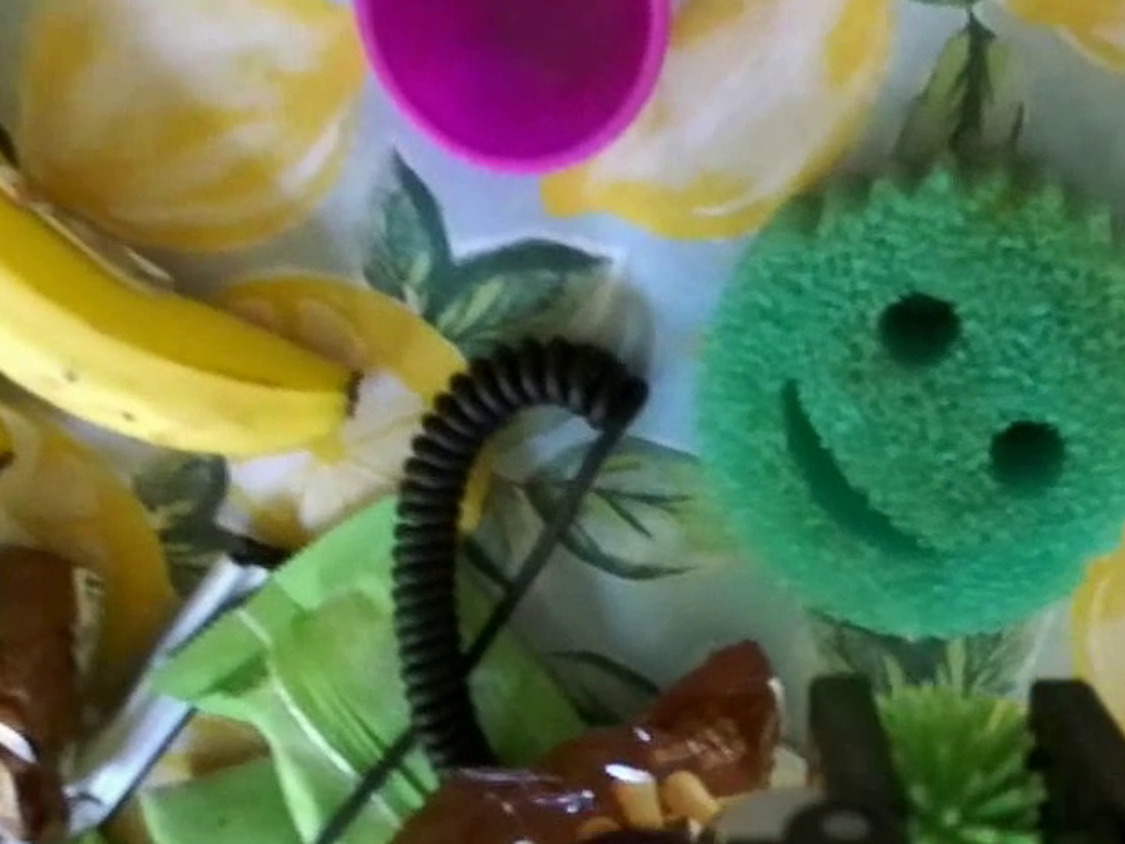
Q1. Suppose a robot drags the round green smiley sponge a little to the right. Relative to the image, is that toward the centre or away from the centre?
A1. Away from the centre

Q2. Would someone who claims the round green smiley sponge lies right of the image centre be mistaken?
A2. No

